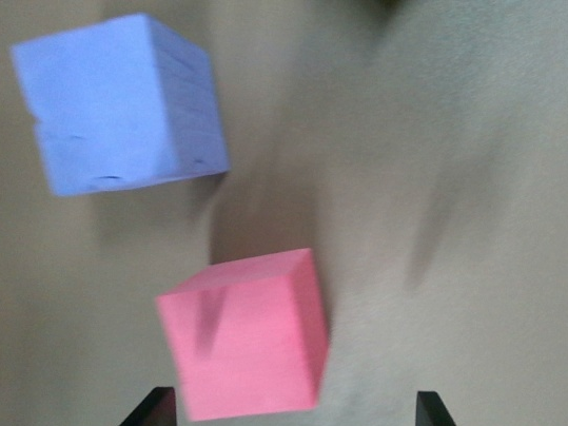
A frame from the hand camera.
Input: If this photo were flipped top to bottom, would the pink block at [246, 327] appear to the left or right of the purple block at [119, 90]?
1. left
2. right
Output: 2
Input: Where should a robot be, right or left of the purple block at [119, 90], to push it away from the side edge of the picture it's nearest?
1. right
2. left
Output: 2
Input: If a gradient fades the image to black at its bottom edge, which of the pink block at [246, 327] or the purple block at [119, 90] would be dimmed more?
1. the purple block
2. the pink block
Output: 2
